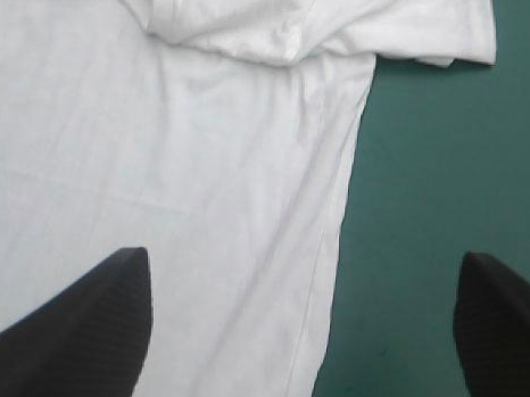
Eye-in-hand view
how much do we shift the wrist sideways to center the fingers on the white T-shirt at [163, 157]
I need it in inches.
4.3 inches left, roughly.
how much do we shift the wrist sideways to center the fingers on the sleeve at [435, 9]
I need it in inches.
4.4 inches right, roughly.
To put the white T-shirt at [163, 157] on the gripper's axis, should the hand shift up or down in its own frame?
Move the gripper down.
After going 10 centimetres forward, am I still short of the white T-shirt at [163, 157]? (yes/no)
Yes.
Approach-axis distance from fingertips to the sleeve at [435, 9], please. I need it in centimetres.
It's 37.6 centimetres.
